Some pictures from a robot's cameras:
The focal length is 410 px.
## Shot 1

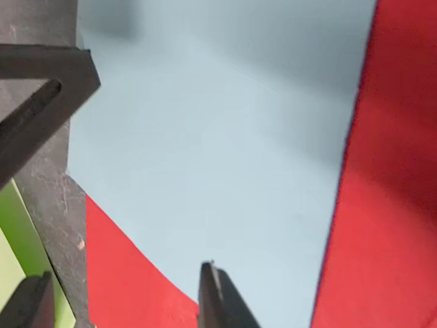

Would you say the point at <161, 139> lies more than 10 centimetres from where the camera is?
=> Yes
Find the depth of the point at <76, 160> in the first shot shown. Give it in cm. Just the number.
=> 22.2
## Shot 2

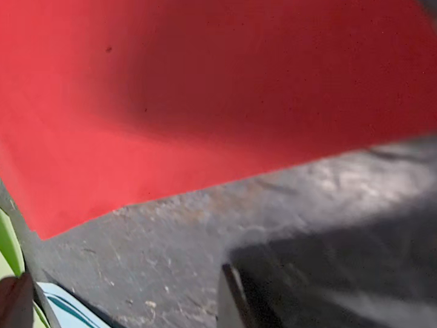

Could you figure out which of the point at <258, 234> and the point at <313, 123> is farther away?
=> point at <258, 234>
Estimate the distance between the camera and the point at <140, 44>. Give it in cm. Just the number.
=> 8.4
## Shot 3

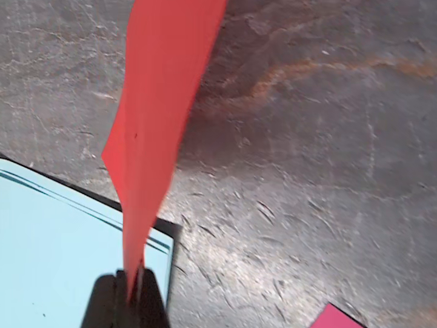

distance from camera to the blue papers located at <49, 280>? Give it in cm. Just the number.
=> 28.4
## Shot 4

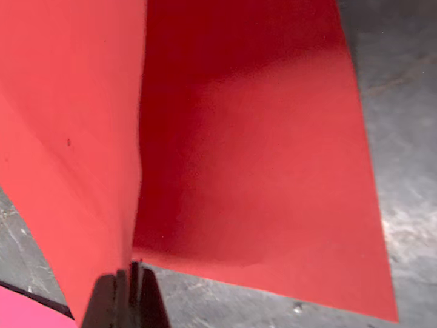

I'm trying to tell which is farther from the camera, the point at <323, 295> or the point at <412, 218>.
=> point at <323, 295>
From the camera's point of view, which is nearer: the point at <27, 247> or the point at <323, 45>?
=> point at <323, 45>
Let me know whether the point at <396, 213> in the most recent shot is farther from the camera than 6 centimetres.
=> Yes
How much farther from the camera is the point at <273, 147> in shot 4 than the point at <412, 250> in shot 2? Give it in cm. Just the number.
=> 5.1
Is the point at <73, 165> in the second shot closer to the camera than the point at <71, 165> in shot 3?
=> Yes
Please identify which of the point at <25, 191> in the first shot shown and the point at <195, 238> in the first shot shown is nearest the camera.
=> point at <195, 238> in the first shot shown
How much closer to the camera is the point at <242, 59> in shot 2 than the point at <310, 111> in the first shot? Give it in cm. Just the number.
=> 5.6
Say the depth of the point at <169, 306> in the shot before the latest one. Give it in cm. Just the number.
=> 25.8
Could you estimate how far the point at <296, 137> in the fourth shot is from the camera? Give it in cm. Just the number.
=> 12.1
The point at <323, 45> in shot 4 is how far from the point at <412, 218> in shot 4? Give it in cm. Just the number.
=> 4.6
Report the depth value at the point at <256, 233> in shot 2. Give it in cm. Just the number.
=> 9.4
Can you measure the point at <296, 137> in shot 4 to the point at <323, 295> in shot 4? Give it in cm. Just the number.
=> 5.1
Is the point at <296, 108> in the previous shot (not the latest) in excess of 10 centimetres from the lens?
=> Yes
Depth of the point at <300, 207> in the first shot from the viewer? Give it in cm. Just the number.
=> 13.5
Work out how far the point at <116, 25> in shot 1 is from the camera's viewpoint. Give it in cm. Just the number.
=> 18.0
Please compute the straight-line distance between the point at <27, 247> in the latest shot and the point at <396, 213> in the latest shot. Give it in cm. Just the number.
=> 19.6
